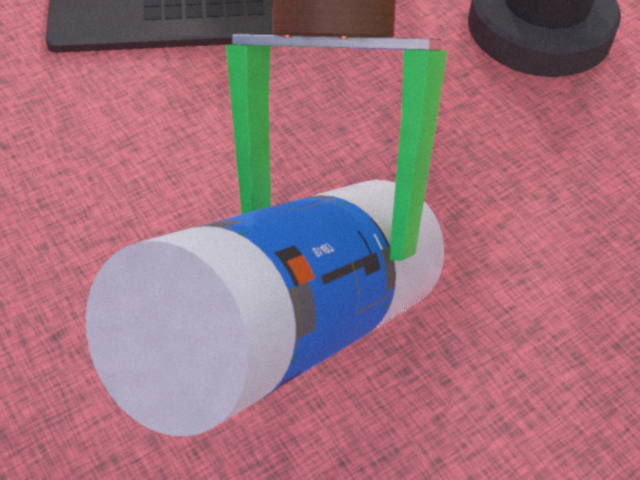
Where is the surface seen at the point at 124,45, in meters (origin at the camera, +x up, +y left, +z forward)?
(0.176, 0.176, 0.838)

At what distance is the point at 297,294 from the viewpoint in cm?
42.5

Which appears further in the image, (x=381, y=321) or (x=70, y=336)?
(x=70, y=336)

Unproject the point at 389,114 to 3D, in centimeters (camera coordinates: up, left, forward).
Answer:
(10.9, -6.0, 80.7)

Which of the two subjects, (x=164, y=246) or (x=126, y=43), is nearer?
(x=164, y=246)

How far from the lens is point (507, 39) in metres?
0.83

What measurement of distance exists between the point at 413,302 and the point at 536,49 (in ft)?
1.14

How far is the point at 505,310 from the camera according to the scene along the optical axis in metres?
0.68

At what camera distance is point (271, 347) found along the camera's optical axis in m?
0.40

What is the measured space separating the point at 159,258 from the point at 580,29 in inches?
22.27

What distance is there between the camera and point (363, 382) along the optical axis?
0.64 metres

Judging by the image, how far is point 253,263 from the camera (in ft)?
1.34

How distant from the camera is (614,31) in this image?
839mm

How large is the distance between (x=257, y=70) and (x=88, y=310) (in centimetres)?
18.7

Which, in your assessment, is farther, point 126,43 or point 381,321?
point 126,43

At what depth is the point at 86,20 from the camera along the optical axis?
0.85 m

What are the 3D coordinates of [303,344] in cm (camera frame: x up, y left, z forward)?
(-4.9, 0.8, 43.1)

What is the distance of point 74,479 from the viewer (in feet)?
1.94

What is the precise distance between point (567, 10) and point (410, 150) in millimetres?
400

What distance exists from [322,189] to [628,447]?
11.86 inches

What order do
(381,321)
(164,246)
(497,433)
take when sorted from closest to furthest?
(164,246) < (381,321) < (497,433)

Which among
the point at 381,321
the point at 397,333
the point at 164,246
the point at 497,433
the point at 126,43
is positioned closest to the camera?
the point at 164,246

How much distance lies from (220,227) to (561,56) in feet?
1.62
